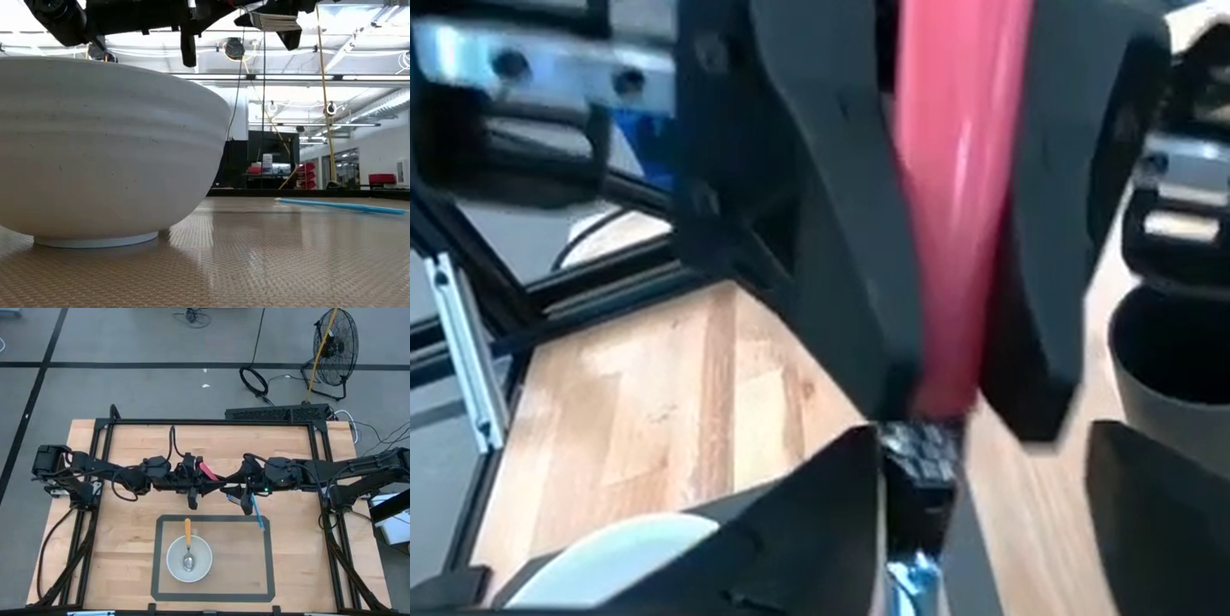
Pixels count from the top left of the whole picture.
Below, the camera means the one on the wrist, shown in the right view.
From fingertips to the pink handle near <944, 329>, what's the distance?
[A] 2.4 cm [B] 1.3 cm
[A]
